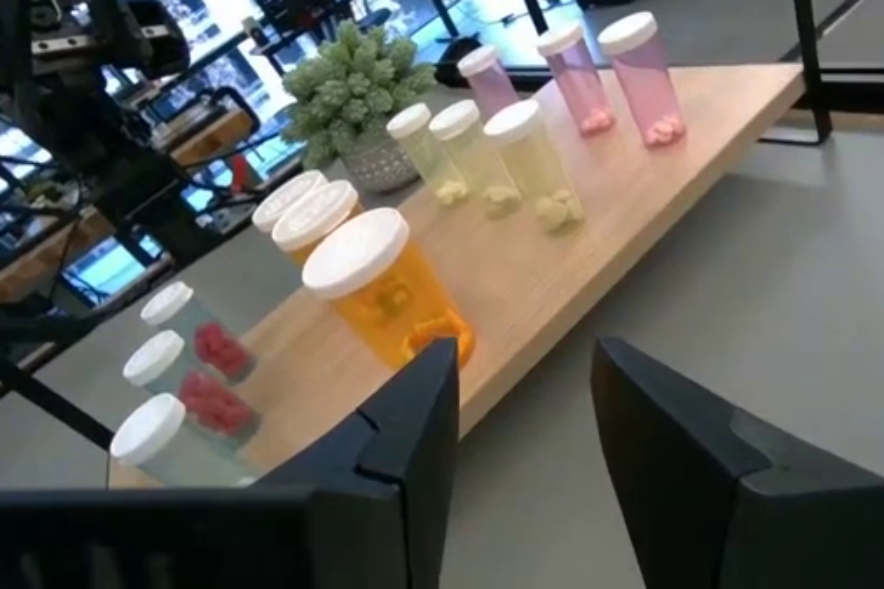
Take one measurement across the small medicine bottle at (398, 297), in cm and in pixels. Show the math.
Actual size ~ 3.9 cm
Edges: (360, 336), (430, 265)
Size in the image = sqrt((430 - 360)**2 + (336 - 265)**2) = 100 px
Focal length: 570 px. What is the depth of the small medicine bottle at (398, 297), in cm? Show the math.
Distance from the camera = focal length * actual size / size in the image = 570 * 3.9 / 100 = 22.2 cm
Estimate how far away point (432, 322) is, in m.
0.229
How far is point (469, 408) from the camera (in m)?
0.227
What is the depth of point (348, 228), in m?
0.229
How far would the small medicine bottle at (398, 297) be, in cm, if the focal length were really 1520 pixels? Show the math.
Distance from the camera = focal length * actual size / size in the image = 1520 * 3.9 / 100 = 59.3 cm
